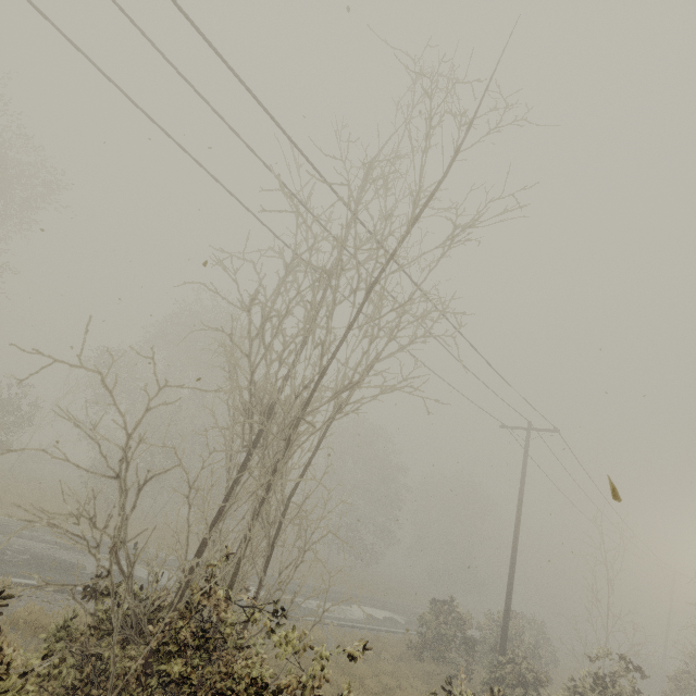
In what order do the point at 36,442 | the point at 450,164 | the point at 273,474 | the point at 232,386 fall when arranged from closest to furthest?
the point at 450,164, the point at 273,474, the point at 232,386, the point at 36,442

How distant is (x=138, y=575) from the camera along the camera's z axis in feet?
45.5

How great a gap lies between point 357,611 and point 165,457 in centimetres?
1644

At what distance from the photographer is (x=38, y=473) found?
27781 millimetres

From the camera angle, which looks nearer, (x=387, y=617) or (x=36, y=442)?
(x=387, y=617)

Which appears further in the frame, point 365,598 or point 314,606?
point 365,598

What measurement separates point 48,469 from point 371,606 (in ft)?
101

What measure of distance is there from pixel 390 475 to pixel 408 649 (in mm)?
22584

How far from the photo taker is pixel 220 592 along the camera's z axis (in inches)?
171

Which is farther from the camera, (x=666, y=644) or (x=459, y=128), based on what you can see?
(x=666, y=644)

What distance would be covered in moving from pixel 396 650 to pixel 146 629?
1475cm

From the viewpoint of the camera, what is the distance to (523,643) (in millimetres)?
19188

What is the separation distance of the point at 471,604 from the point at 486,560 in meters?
6.80

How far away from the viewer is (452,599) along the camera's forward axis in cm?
1739

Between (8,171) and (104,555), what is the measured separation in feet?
72.9

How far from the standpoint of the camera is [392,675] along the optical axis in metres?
13.5

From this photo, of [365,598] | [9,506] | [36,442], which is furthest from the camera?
[36,442]

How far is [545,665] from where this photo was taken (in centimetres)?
2119

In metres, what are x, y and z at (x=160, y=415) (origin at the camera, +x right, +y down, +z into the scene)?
(-13.51, 4.90, 25.06)
